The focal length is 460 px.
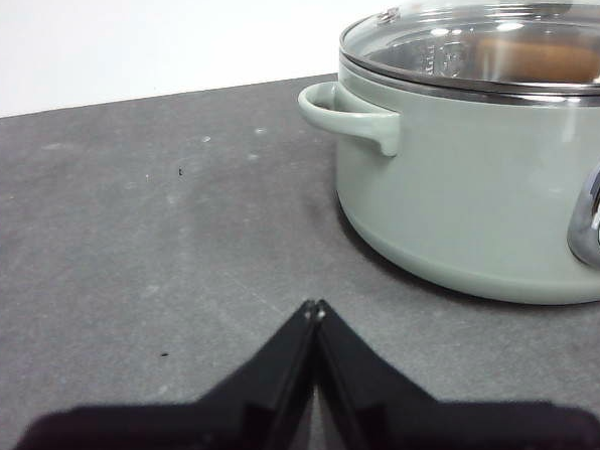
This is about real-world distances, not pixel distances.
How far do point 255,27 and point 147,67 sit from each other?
0.171 m

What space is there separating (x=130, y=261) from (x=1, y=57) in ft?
1.562

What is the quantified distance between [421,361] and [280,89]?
0.522m

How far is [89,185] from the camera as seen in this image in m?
0.469

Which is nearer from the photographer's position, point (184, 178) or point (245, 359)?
point (245, 359)

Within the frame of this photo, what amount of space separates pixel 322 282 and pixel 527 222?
0.457 feet

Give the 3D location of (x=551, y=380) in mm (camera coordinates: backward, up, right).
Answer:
(-238, -82, 132)

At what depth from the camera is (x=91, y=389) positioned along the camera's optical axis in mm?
260

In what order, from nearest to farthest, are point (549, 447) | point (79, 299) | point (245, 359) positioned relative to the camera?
point (549, 447), point (245, 359), point (79, 299)

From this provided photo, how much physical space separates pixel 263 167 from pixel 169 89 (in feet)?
1.073

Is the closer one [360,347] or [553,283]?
[360,347]

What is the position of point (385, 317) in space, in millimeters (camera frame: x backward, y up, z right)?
(-285, -58, 53)

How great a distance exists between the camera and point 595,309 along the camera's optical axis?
27.4 cm

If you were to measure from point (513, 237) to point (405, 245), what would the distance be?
0.063 meters

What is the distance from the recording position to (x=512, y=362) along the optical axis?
24.9 centimetres

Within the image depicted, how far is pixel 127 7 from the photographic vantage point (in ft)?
2.102

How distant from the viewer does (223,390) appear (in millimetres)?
84

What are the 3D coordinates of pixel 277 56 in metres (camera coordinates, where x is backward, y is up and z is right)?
(-0.722, 0.265, -0.035)

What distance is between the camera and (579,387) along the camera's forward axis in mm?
233

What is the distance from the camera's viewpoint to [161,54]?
26.91 inches

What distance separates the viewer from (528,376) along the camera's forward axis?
0.792ft

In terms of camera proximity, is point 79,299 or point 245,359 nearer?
point 245,359

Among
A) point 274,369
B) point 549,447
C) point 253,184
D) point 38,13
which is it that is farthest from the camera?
point 38,13
